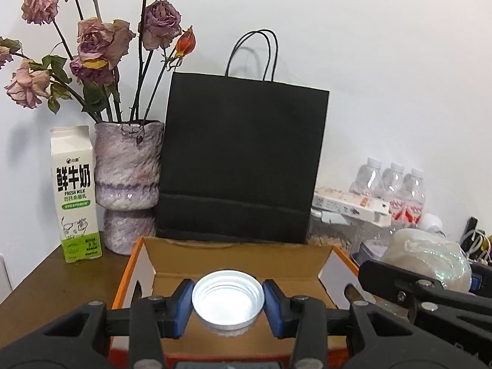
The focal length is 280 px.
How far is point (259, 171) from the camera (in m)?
0.430
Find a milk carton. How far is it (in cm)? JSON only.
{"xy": [71, 151], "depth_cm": 37.6}
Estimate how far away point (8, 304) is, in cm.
29.8
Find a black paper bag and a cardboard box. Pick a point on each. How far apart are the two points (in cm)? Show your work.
Black paper bag: pixel (241, 153), depth ≈ 42.2 cm
Cardboard box: pixel (160, 263), depth ≈ 42.8 cm
Offset in the image plane ≈ 21.7 cm
Depth offset = 42.8 - 42.2 = 0.6 cm
Distance = √(offset in the image plane² + depth offset²) = √(21.7² + 0.6²) = 21.7 cm
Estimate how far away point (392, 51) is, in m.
0.437
